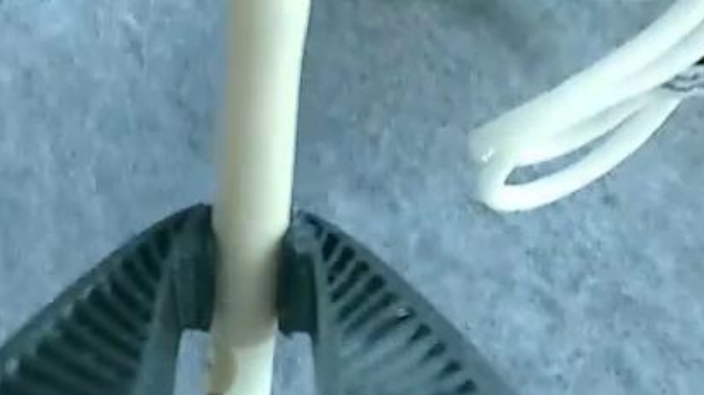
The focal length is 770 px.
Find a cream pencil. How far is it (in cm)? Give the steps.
Location: (260, 66)
Edges: (220, 177), (292, 184)
Size in pixels = sqrt((292 - 220)**2 + (184 - 177)**2) = 72 px
Physical size ~ 1.1 cm
Distance = focal length * physical size / size in pixels = 770 * 1.1 / 72 = 11.8 cm
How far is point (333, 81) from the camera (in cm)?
29.7
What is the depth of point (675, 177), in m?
0.285
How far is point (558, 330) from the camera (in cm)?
25.8
